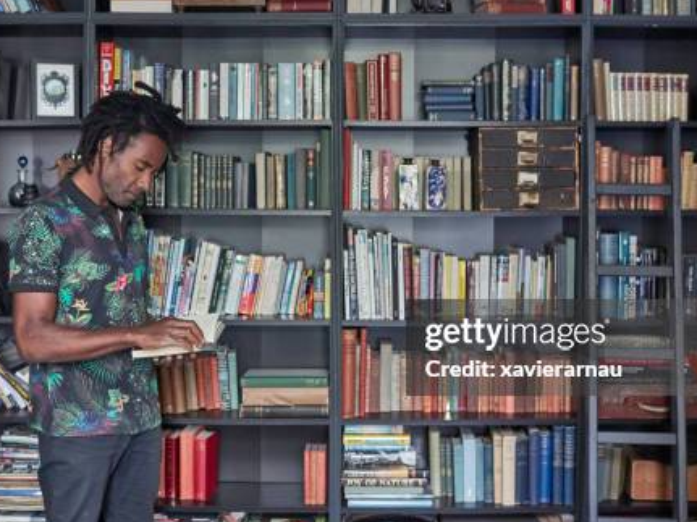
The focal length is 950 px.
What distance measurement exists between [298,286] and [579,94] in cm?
120

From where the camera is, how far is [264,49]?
3.55 meters

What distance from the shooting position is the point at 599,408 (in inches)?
131

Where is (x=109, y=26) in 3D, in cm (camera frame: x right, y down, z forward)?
(-85, -83, 330)

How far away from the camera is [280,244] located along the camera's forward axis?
358 cm

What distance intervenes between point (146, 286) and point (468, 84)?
1.38 meters

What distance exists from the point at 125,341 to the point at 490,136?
1.55 metres

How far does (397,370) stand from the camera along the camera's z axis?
3354 mm

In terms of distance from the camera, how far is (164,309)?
3.29 m

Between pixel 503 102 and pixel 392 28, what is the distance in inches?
18.7

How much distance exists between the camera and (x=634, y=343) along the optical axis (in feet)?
10.9

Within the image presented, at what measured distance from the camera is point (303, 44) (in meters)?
3.56

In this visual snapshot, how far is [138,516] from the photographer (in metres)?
2.54

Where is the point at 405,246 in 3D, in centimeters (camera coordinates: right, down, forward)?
(20, -5, 333)

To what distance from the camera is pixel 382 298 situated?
10.9 feet

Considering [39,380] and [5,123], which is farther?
[5,123]

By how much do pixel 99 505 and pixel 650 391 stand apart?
6.40 feet

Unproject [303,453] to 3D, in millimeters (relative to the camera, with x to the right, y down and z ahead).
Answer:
(-170, 719, 3550)

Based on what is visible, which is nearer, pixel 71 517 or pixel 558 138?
pixel 71 517

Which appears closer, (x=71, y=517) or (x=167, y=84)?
(x=71, y=517)

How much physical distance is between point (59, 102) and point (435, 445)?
5.84 ft
